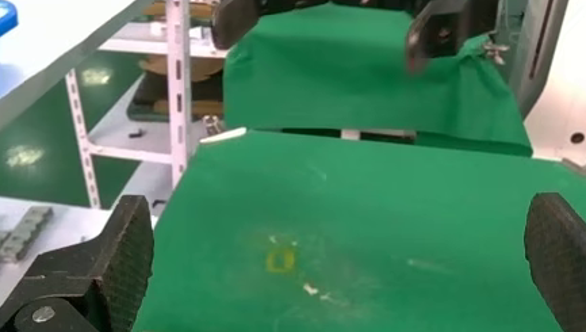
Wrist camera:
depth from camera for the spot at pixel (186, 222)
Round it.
0.72 m
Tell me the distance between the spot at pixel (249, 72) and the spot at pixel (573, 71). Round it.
1.08 m
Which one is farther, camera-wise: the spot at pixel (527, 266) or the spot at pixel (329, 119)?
the spot at pixel (329, 119)
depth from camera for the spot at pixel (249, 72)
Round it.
1.33 m
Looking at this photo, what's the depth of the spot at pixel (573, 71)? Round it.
1.81 m
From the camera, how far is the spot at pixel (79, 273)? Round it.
0.12 m
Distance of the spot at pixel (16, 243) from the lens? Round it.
0.82 m
